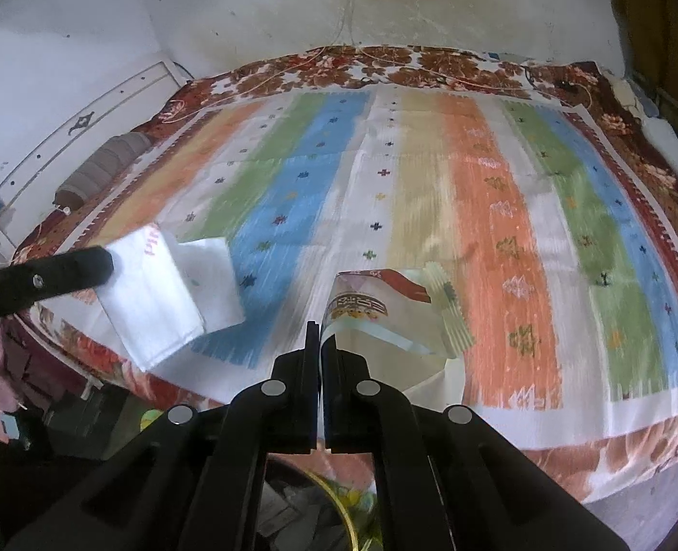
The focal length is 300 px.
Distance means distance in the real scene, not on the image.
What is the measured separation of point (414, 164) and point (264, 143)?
35.3cm

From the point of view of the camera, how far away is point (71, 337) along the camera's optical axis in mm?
359

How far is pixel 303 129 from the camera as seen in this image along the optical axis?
629 mm

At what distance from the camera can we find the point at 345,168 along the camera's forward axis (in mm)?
496

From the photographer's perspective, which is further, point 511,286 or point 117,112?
point 117,112

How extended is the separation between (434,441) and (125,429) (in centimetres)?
116.4

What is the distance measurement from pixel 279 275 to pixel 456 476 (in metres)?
0.33

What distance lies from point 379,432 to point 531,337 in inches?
11.22

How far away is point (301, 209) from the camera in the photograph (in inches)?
17.52

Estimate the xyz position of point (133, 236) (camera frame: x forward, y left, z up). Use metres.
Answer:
(0.121, 0.102, 0.018)

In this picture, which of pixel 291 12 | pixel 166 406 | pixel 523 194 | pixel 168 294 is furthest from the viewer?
pixel 291 12

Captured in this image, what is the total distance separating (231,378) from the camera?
285 millimetres

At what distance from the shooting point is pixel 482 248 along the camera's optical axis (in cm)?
35.0

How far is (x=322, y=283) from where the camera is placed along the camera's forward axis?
1.142 feet

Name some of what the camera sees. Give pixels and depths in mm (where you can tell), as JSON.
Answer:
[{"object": "white wrapper", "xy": [162, 296], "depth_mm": 127}, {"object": "grey rolled cushion", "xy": [99, 171], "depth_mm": 683}, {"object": "printed snack packet", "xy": [383, 308]}]

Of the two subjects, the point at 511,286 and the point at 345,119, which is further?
the point at 345,119

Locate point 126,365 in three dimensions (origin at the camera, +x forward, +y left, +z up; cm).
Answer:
(31.2, 28.4, -12.8)

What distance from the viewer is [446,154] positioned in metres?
0.49
